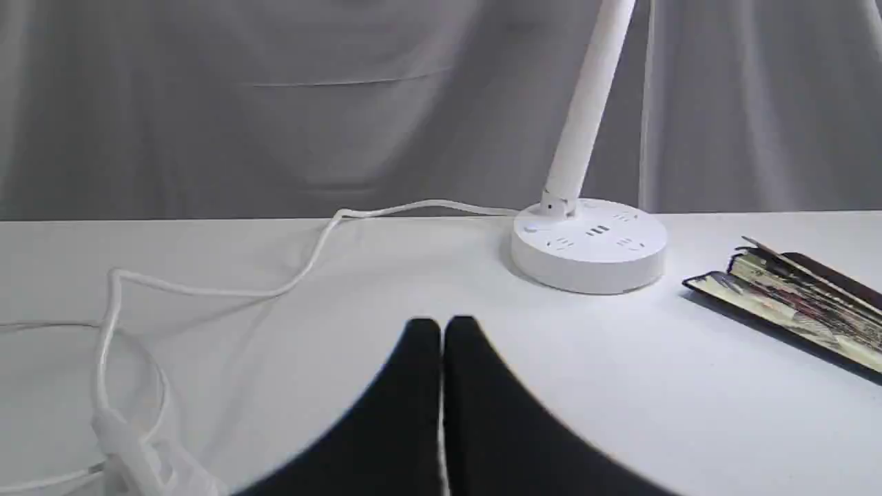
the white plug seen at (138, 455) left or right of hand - Left
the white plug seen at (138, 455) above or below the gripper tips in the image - Below
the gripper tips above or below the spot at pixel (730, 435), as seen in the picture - Above
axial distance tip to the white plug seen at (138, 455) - 15.0 cm
